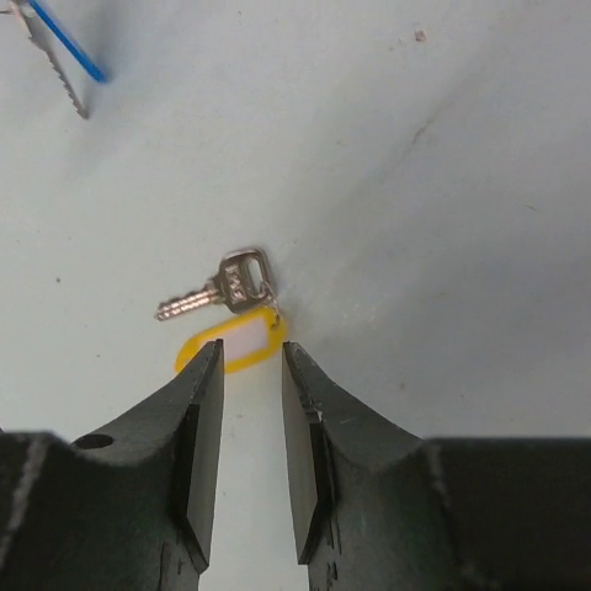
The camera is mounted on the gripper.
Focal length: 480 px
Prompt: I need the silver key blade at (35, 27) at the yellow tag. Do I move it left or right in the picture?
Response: Right

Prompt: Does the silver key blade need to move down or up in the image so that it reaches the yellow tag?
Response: Down

